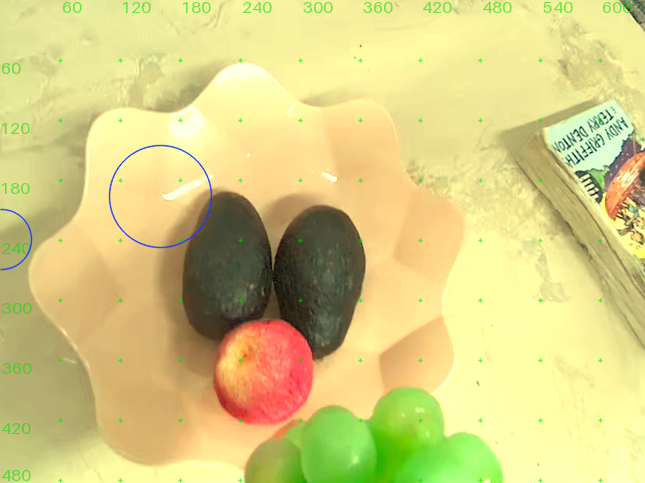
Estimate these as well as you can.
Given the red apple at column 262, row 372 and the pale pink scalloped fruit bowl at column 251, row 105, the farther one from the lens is the pale pink scalloped fruit bowl.
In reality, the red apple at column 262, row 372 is 5.4 cm wide.
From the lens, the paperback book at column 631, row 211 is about 44.8 cm away.
